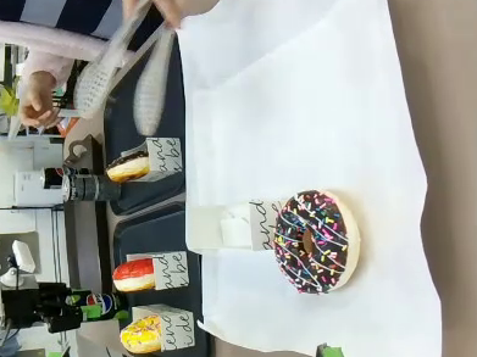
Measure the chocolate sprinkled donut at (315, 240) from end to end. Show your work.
True span ≈ 9.1 cm
Edge pixels: (315, 190), (315, 293)
Span in pixels = 293 − 190 = 103 px
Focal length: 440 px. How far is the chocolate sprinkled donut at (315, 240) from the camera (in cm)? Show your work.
Distance from the camera = focal length × true span / span in pixels = 440 × 9.1 / 103 = 38.9 cm
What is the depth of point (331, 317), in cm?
39.6
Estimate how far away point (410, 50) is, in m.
0.317
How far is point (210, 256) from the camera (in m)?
0.551
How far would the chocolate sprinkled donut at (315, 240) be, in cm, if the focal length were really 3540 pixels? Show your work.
Distance from the camera = focal length × true span / span in pixels = 3540 × 9.1 / 103 = 312.8 cm
